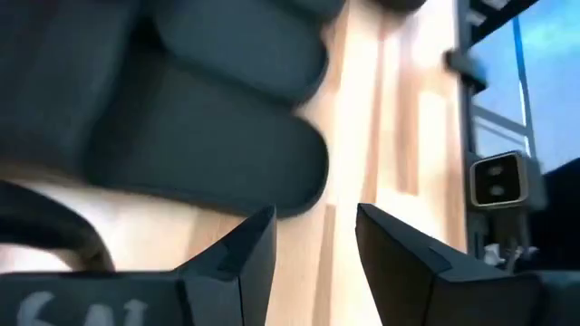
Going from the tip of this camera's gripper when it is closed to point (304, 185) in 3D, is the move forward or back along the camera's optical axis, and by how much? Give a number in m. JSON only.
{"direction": "forward", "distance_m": 0.100}

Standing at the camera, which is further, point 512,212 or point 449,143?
point 449,143

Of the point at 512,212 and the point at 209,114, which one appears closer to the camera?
the point at 209,114

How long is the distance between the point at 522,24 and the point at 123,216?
9.567 feet

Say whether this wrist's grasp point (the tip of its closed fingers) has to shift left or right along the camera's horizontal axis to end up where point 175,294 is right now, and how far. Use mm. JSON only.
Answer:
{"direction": "left", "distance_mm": 24}

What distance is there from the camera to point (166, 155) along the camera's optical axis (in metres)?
0.170

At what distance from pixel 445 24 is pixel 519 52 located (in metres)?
2.285

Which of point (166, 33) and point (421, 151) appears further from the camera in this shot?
point (421, 151)

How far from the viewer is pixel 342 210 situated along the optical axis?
0.227 metres

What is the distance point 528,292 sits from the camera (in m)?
0.038

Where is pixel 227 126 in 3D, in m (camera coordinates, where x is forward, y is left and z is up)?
(0.190, 0.042, 0.026)

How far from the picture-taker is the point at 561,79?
6.979ft

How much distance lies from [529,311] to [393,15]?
0.338 metres

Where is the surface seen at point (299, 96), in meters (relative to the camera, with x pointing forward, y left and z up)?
(0.221, -0.006, 0.052)

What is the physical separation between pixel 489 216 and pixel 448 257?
0.240 metres

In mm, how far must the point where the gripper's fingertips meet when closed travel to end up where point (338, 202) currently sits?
121

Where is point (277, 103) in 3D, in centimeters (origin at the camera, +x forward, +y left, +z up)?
(21.6, 1.1, 4.6)

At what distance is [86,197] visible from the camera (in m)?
0.171

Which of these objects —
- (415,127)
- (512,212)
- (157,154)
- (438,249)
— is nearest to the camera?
(438,249)

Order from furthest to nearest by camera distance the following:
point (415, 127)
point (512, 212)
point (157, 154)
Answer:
1. point (415, 127)
2. point (512, 212)
3. point (157, 154)

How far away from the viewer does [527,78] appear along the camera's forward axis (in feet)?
6.511

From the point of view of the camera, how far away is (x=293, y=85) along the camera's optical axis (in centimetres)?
21.4

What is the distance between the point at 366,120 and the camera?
260mm

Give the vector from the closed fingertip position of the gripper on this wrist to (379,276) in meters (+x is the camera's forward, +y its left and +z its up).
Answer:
(-0.025, -0.015, -0.013)

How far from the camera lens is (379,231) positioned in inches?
3.29

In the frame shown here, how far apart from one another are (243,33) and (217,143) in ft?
0.279

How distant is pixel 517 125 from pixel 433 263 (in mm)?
2208
